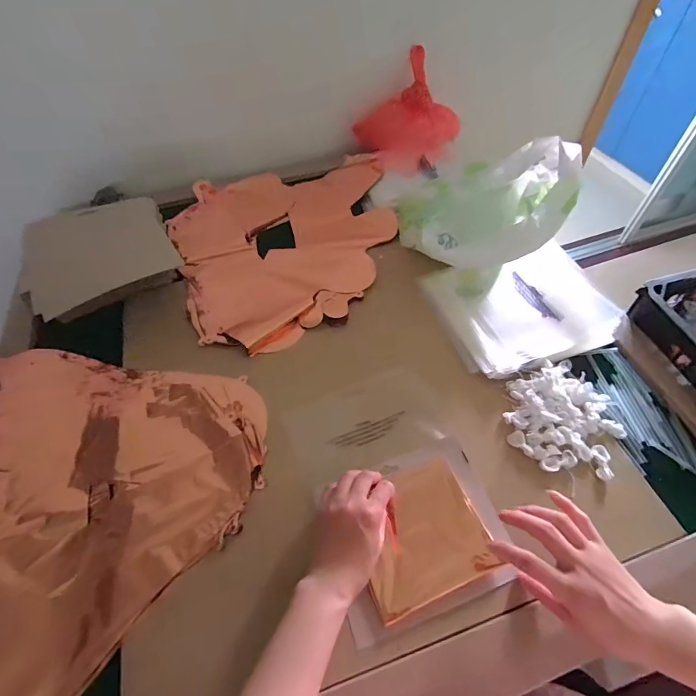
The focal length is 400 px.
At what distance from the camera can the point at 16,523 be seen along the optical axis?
1.502ft

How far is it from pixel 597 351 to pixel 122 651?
2.265 ft

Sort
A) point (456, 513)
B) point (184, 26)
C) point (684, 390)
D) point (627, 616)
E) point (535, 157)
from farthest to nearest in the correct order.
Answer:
point (184, 26)
point (535, 157)
point (684, 390)
point (456, 513)
point (627, 616)

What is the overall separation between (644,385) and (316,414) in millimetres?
445

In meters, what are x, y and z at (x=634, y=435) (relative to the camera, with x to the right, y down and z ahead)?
(0.364, 0.111, 0.505)

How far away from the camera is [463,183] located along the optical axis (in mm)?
633

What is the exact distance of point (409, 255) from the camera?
0.69 metres

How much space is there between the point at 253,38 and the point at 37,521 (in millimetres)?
870

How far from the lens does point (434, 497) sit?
0.46 meters

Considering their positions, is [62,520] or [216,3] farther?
[216,3]

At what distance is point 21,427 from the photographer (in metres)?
0.53

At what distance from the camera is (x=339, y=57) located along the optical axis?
804 millimetres

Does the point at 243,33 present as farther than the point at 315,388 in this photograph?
Yes

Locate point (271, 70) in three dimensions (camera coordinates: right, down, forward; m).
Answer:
(-0.153, -0.556, 0.798)

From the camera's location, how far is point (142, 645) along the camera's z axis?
1.289 feet

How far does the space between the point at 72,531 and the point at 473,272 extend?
0.65 m

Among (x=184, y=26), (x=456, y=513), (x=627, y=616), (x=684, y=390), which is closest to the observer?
(x=627, y=616)

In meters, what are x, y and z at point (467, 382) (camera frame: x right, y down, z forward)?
(0.163, 0.047, 0.543)

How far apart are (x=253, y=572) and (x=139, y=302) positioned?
458 millimetres

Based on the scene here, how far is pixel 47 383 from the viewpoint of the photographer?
57.8cm

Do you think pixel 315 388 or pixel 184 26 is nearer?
pixel 315 388

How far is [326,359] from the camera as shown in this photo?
1.899 ft

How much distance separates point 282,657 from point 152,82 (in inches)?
34.91
